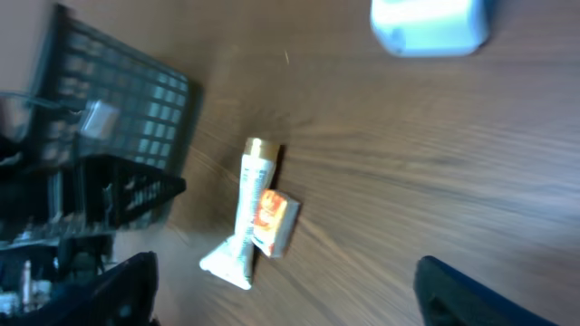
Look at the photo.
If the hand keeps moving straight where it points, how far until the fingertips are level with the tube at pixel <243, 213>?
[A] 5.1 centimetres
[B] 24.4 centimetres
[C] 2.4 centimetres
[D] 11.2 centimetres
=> [B] 24.4 centimetres
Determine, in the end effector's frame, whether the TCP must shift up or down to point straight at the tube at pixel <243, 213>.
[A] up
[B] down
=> [B] down
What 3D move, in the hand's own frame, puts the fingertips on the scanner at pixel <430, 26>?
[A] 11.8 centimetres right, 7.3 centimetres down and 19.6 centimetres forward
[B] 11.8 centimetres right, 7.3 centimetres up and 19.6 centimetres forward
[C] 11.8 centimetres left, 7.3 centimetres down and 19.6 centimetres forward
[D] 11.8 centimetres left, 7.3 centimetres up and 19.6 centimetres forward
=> [B] 11.8 centimetres right, 7.3 centimetres up and 19.6 centimetres forward
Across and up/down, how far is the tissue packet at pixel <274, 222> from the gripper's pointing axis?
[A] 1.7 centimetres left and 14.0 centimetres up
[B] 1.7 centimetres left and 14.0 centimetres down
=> [B] 1.7 centimetres left and 14.0 centimetres down
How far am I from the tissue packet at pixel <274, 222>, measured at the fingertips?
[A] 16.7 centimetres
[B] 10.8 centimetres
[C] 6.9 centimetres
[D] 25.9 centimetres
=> [D] 25.9 centimetres
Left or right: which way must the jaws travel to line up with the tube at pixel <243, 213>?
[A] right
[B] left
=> [B] left
